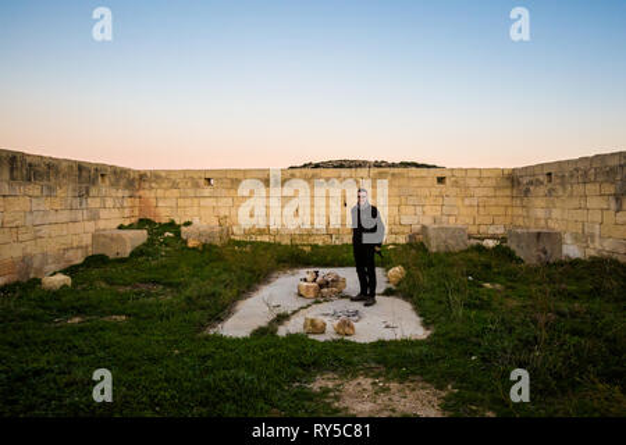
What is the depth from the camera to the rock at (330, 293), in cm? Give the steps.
Edge pixels: (319, 294), (340, 292)
True span parallel to the image plane ≈ 34.5 cm
Apparent span = √((340 − 319)² + (294 − 292)²) = 21 px
Focal length ≈ 410 px
Distance from the camera = focal length × true span ÷ apparent span = 410 × 34.5 ÷ 21 = 673.6 cm
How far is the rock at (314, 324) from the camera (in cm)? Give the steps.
Edge pixels: (303, 325), (326, 325)
True span parallel to the image plane ≈ 27.4 cm
Apparent span = 326 − 303 = 23 px
Distance from the camera = focal length × true span ÷ apparent span = 410 × 27.4 ÷ 23 = 488.4 cm
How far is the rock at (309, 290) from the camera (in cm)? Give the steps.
Edge pixels: (297, 289), (319, 289)
True span parallel to the image plane ≈ 36.5 cm
Apparent span = 319 − 297 = 22 px
Distance from the camera = focal length × true span ÷ apparent span = 410 × 36.5 ÷ 22 = 680.2 cm
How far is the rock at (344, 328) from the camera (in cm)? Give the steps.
Edge pixels: (333, 327), (355, 327)
True span parallel to the image plane ≈ 25.5 cm
Apparent span = 355 − 333 = 22 px
Distance from the camera = focal length × true span ÷ apparent span = 410 × 25.5 ÷ 22 = 475.2 cm
